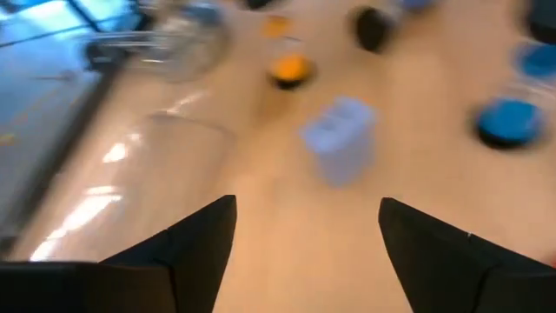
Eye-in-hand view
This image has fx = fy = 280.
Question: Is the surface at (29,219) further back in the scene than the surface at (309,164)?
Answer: Yes.

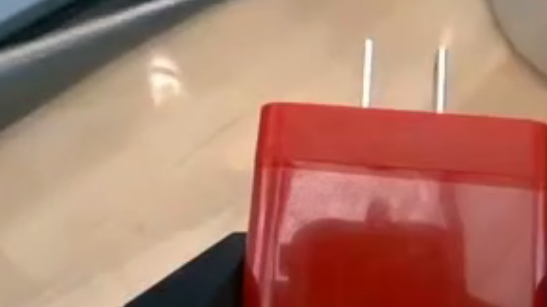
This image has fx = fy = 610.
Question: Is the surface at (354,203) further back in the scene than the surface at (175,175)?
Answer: No.

